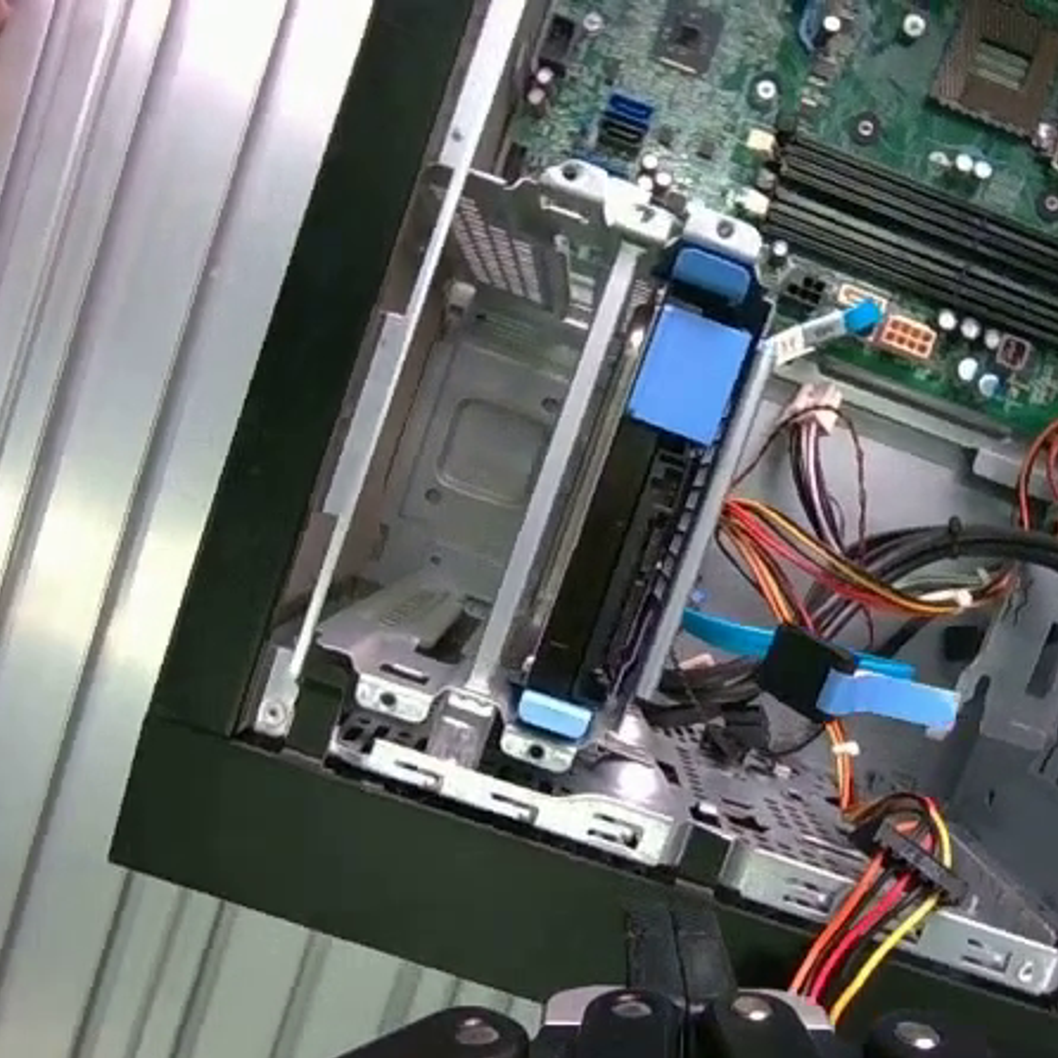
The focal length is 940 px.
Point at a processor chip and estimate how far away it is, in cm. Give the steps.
Position in the image: (999, 69)
Opposite edges: (951, 43), (1055, 84)
Apparent size = sqrt((1055 - 951)^2 + (84 - 43)^2) = 112 px
Real size ≈ 4.2 cm
Distance = focal length * real size / apparent size = 940 * 4.2 / 112 = 35.2 cm
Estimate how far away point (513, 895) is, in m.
0.210
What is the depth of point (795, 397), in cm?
36.4
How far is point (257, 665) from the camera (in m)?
0.204
